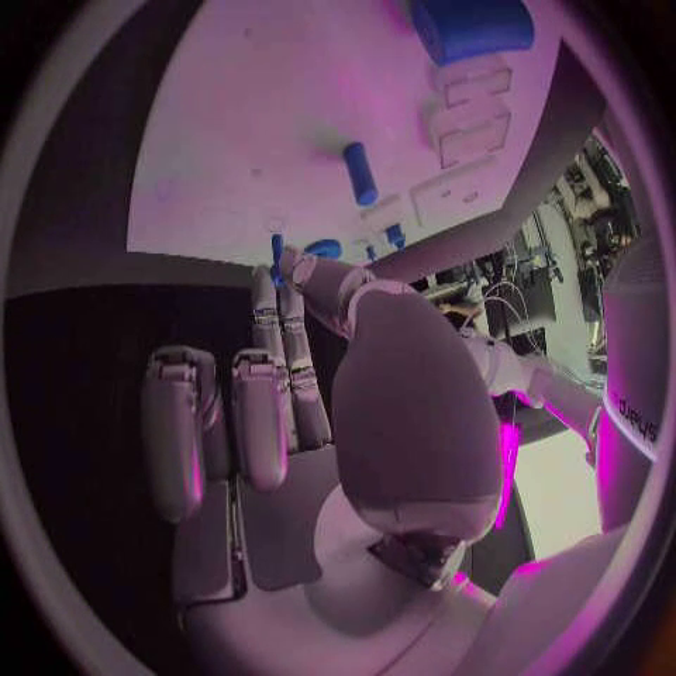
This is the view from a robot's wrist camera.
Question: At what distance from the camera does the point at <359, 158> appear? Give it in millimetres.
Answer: 112 millimetres

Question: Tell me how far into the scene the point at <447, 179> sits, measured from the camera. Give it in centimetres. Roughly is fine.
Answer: 16 centimetres

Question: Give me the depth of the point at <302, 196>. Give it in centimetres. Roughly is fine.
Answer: 16 centimetres

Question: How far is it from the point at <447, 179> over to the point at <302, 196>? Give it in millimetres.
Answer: 164 millimetres

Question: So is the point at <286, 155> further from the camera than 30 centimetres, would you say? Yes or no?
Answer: no

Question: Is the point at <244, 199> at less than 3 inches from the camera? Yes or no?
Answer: no

